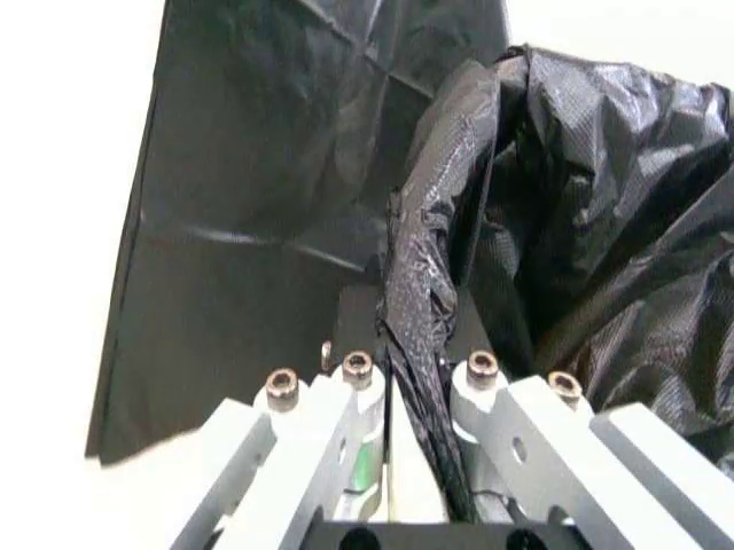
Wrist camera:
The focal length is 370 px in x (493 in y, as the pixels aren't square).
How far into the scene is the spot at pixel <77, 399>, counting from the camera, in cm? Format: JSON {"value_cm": 26}
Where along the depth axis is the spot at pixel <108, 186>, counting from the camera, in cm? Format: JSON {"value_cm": 23}
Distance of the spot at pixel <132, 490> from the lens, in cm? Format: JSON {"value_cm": 30}
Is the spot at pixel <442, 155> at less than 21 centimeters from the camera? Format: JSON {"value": true}
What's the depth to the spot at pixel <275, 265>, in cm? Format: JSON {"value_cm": 27}
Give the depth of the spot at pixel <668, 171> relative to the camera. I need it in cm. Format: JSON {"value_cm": 14}
